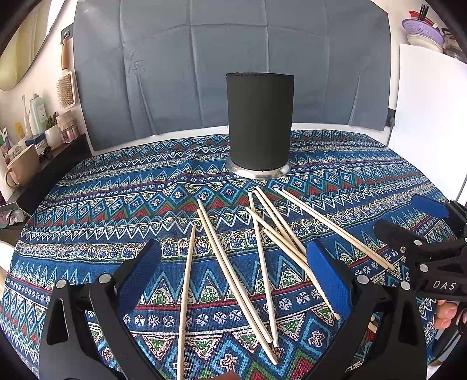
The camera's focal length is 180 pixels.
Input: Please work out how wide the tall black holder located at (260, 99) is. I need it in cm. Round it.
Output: ~10 cm.
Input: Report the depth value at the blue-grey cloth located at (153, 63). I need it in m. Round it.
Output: ~0.36 m.
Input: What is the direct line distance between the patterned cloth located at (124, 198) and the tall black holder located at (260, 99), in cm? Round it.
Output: ~26 cm.
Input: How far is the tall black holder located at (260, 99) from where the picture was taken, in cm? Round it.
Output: ~22 cm.
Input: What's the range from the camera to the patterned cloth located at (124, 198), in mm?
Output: ~256 mm.
